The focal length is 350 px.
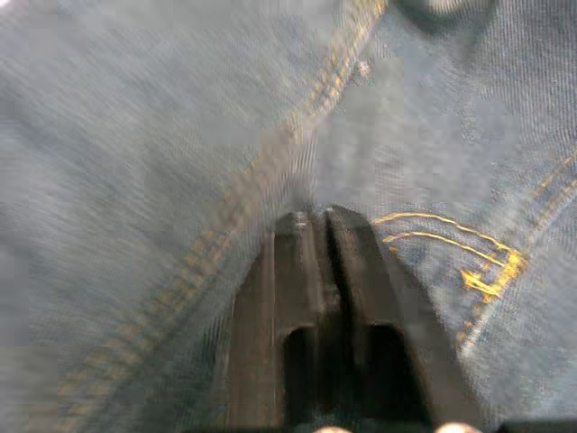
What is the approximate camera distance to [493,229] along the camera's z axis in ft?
0.355

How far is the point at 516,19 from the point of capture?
0.396ft

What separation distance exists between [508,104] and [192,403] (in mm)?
134

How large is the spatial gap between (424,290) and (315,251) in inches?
0.87

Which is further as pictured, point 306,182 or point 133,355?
point 306,182

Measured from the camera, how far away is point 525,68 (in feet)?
0.392

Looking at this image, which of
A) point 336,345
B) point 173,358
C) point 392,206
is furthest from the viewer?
point 392,206

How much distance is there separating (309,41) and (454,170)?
0.064 m

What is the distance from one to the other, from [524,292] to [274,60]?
4.19 inches

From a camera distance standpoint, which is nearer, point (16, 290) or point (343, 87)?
point (16, 290)

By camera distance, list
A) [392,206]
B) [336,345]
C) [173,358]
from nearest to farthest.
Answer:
[336,345] < [173,358] < [392,206]

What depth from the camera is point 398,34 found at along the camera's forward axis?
0.127m

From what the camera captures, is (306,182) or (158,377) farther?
(306,182)

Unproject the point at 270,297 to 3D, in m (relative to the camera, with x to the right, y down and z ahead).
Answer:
(-0.003, 0.014, 0.062)

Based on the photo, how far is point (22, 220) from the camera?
0.302 ft

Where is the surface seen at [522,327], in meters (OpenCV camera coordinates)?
(0.066, 0.032, 0.098)

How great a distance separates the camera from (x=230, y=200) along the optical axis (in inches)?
3.88

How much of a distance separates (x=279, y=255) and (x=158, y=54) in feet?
0.290

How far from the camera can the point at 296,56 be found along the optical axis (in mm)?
118

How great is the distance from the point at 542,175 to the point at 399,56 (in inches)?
2.51

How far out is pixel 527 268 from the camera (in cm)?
10.7

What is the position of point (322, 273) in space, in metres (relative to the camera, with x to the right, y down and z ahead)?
(0.007, 0.011, 0.068)

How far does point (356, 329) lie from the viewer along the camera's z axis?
0.059 meters
